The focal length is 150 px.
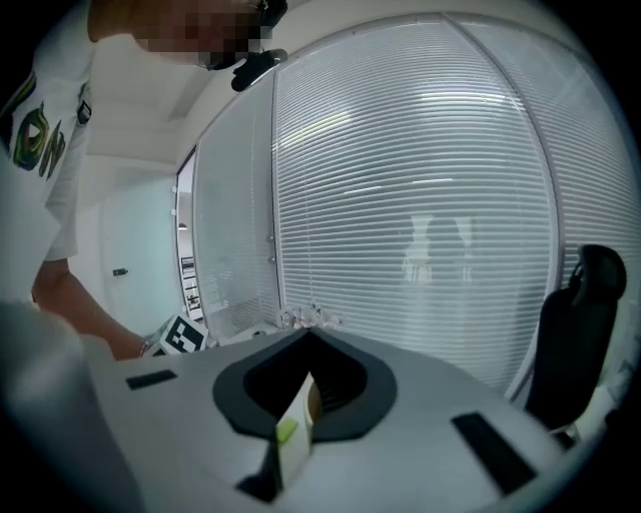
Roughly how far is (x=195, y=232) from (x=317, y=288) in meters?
1.309

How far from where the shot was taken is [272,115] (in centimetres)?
63.1

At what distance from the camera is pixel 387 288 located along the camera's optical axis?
464 mm

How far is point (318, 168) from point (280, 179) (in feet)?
0.636

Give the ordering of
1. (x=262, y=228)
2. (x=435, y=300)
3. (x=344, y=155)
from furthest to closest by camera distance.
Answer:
(x=262, y=228) > (x=344, y=155) > (x=435, y=300)

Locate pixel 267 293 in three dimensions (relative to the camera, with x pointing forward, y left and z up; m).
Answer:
(0.725, 0.254, -0.198)

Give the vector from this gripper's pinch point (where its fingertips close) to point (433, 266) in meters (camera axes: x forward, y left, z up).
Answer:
(0.285, -0.352, 0.015)

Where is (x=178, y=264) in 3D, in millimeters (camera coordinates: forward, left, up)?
(1681, 1966, -147)

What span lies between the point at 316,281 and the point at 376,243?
26.4cm

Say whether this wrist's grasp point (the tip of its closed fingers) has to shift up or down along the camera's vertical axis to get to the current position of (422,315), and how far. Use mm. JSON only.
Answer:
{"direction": "down", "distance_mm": 145}

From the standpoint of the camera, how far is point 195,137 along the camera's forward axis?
44.51 inches

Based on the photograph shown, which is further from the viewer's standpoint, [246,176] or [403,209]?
[246,176]

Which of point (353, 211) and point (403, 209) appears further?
point (353, 211)

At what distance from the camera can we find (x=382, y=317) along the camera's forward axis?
475 mm

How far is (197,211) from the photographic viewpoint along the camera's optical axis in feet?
3.687

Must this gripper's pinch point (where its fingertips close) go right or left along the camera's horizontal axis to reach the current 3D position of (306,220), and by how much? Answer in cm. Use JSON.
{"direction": "left", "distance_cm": 3.9}

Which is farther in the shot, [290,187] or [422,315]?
[290,187]

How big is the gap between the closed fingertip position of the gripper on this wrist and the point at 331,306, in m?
0.485

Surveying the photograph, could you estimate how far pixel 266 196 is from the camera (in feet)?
2.231

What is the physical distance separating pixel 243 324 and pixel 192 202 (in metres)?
1.240

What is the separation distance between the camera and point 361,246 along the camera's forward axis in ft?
1.628

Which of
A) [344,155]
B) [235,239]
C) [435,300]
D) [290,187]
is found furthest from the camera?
[235,239]

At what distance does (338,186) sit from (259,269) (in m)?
0.536

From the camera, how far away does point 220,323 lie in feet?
3.474

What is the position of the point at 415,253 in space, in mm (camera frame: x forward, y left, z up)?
(416, -294, -1)

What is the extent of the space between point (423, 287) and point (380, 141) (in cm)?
49.6

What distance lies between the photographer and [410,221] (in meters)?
0.415
